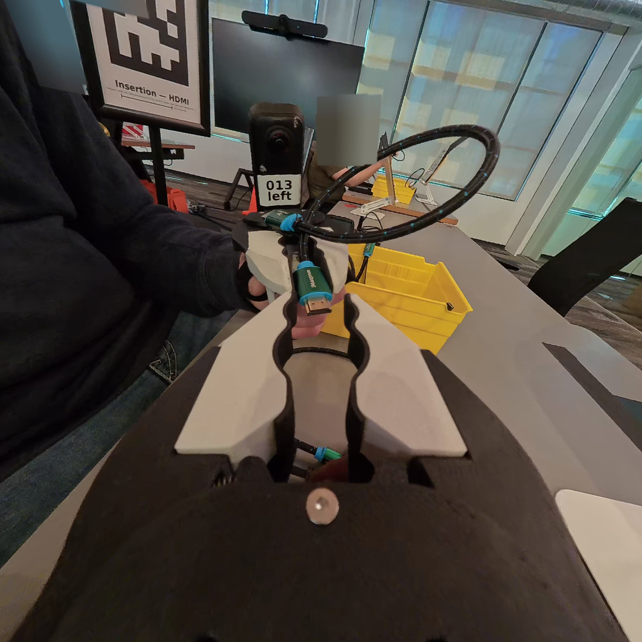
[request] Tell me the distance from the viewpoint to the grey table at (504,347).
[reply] 50.1 centimeters
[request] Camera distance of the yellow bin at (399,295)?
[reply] 36.5 centimeters
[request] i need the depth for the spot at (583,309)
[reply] 290.8 centimeters
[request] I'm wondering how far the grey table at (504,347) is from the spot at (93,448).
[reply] 61.2 centimeters
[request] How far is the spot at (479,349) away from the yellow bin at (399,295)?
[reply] 22.9 centimeters
